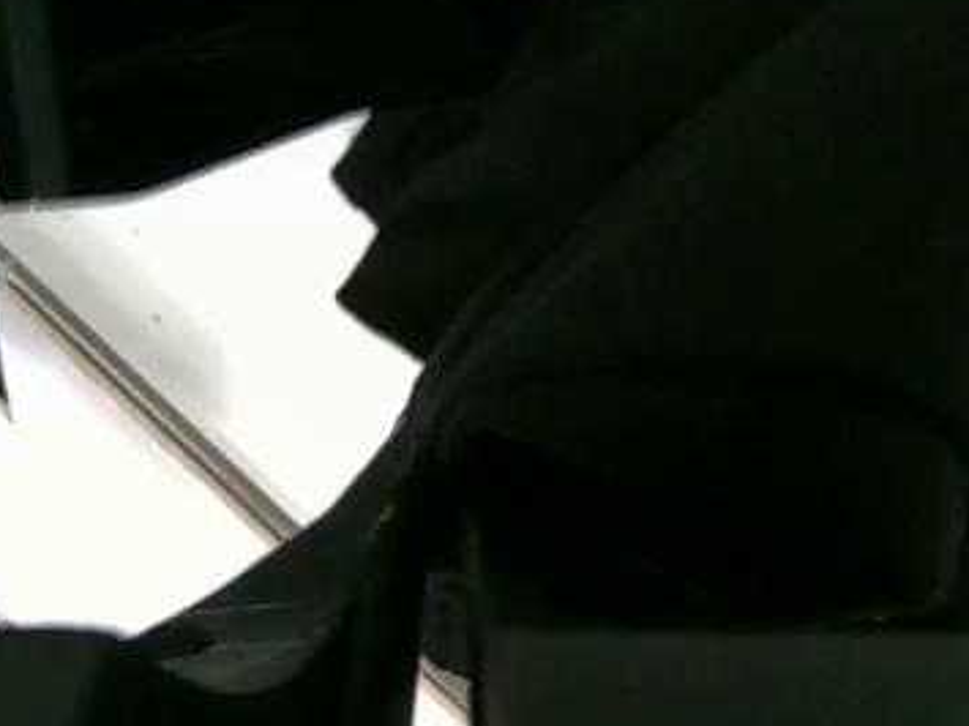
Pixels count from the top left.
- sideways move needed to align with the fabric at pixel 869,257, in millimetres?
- Maybe 47 millimetres right.
